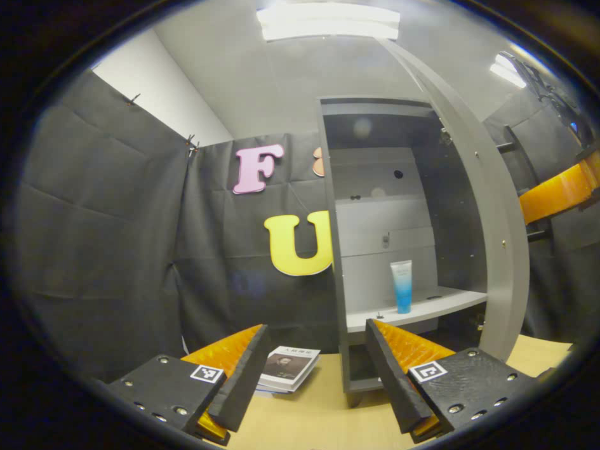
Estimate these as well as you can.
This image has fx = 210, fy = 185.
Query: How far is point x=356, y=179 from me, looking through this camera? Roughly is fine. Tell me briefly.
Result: Roughly 77 centimeters.
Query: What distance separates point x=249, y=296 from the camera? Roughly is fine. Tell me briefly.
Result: 92 centimeters or so.
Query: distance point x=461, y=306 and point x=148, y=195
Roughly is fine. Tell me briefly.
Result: About 130 centimeters.
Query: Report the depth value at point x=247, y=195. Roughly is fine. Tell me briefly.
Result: 107 centimeters.
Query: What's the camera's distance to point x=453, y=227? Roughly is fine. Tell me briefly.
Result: Approximately 51 centimeters.
